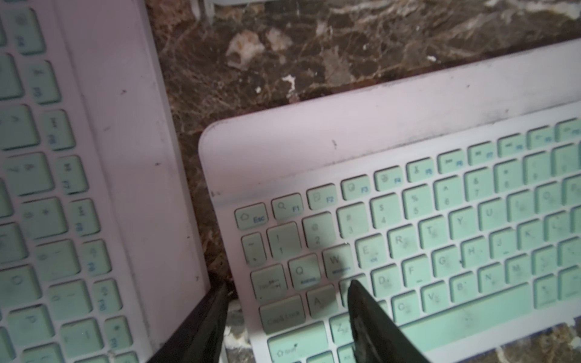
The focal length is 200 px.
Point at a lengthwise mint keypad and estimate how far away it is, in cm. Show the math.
Pixel: (454, 227)
Edges: (405, 162), (449, 341)
Size in pixels = sqrt((449 - 405)**2 + (341 - 162)**2) = 184 px
Actual size ~ 9.7 cm
Distance from the camera = focal length * actual size / size in pixels = 200 * 9.7 / 184 = 10.5 cm
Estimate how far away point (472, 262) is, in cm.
10.7
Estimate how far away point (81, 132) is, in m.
0.080
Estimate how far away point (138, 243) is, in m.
0.088
